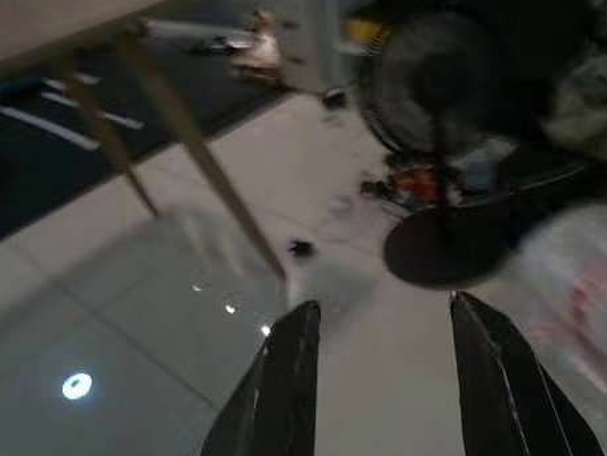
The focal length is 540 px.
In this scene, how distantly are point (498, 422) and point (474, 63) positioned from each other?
3.384 feet

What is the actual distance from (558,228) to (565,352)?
0.703ft

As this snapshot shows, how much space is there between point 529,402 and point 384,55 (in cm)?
103.0

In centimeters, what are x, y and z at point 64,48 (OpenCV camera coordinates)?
(-35.2, -26.5, 84.2)

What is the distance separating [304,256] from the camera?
1.373 m

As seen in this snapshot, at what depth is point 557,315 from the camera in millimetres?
900

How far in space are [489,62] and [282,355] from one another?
3.380 feet

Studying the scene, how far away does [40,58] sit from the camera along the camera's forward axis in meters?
0.832

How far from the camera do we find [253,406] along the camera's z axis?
0.254ft

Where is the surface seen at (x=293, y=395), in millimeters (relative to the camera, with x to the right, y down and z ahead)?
(-1, 24, 79)

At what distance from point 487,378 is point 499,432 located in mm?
11

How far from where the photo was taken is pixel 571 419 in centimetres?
7.3

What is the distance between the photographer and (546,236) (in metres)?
0.935

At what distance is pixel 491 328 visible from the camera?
0.299ft

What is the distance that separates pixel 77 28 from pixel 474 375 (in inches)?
35.99

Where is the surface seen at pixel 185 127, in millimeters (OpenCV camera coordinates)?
(-226, -195, 1082)

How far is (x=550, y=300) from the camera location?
899 millimetres

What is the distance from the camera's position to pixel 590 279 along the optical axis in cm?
82.6
